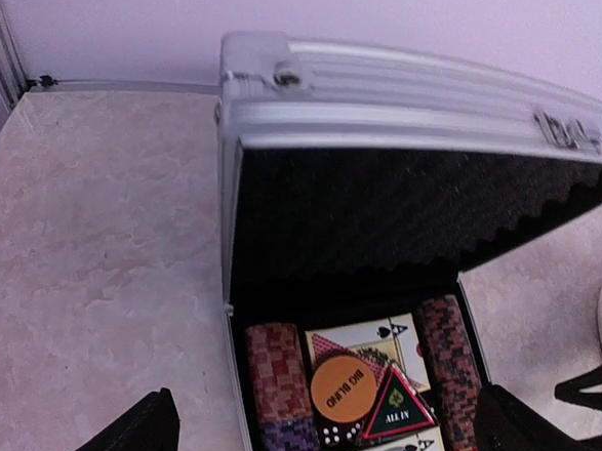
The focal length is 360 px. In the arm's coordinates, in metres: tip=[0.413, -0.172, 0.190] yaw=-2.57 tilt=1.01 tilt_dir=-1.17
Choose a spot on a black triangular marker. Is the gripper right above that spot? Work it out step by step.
Black triangular marker: pixel (399, 412)
Spot straight below the gripper: (271, 421)
Error right in the image ≈ 0.095 m
Error up in the image ≈ 0.004 m
Image right, in the arm's axes = (cos(yaw), sin(yaw)) = (cos(-2.57), sin(-2.57)) = (-0.841, -0.541)
Image up, in the arm's axes = (-sin(yaw), cos(yaw)) = (0.541, -0.841)
Move = error right × image right + error up × image up = 0.095 × (-0.841, -0.541) + 0.004 × (0.541, -0.841) = (-0.078, -0.055) m
Target = tip + move = (0.413, -0.172) + (-0.078, -0.055) = (0.335, -0.227) m
Distance to move = √((-0.078)² + (-0.055)²) = 0.095 m
Lined up (within 0.02 m)? 0.095 ≥ 0.02, so no
